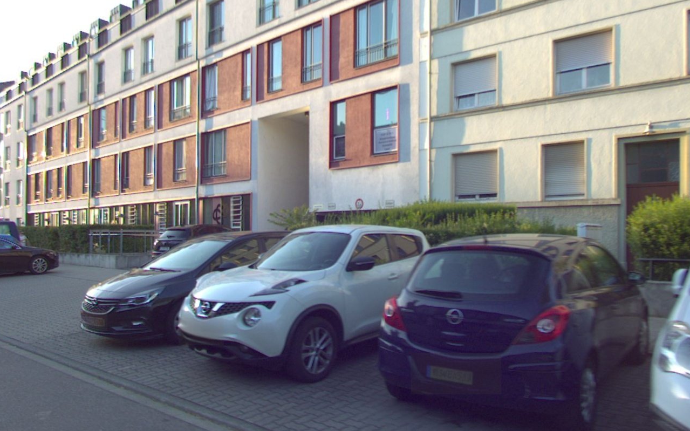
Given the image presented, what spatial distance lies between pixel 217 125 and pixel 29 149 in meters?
30.7

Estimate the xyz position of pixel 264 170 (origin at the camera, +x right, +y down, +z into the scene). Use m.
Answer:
(-3.95, -2.12, 26.08)

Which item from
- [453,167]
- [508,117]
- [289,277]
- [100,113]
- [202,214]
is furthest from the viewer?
[100,113]

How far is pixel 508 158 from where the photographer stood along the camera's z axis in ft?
56.9

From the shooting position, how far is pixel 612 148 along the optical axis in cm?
1549

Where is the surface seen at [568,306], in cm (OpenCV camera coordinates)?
(161, 64, 393)

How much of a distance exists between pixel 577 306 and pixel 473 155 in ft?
48.4

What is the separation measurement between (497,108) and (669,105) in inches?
186

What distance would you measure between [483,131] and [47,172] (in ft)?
134

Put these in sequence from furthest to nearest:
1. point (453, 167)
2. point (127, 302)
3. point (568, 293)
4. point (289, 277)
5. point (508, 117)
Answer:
point (453, 167)
point (508, 117)
point (127, 302)
point (289, 277)
point (568, 293)

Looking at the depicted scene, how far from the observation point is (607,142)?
1557 centimetres

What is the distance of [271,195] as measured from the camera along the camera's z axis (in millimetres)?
26548

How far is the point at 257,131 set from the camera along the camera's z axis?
25.7 m

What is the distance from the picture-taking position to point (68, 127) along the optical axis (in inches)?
1659

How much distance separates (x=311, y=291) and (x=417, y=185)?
14.3m

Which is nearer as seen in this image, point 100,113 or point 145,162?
point 145,162

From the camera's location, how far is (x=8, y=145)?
52.5 m

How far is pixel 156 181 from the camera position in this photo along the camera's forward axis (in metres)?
32.2

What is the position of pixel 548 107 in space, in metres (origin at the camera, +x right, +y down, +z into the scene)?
(6.13, -3.17, 16.59)

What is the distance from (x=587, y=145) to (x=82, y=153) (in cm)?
3610

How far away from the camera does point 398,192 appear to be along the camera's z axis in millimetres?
19905

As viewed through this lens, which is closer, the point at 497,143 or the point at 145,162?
the point at 497,143

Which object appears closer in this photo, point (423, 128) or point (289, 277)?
point (289, 277)
